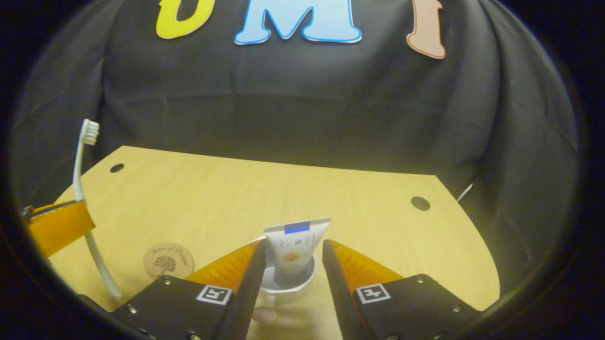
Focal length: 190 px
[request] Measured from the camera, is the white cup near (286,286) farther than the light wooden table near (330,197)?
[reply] No.
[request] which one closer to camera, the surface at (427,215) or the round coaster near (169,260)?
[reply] The round coaster near (169,260).
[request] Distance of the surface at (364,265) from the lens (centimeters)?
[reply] ~10.3 cm.
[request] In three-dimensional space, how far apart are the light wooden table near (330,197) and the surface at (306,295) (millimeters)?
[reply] ~237 mm.
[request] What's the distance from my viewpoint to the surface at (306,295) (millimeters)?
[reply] ~202 mm.
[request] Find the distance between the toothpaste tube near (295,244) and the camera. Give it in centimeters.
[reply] ~12.8 cm.
